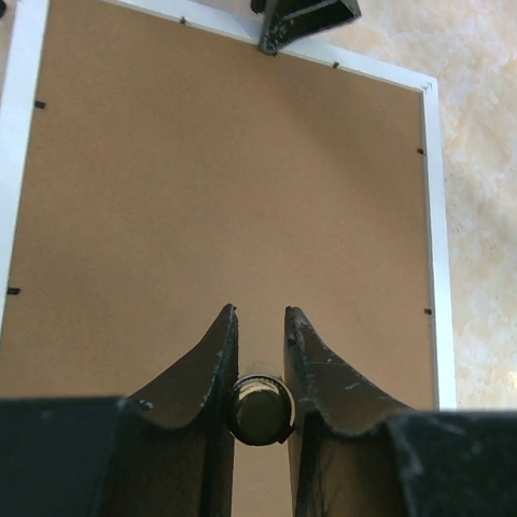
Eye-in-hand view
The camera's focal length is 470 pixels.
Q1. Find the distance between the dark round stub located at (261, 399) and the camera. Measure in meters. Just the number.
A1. 0.100

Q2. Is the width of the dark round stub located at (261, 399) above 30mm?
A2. no

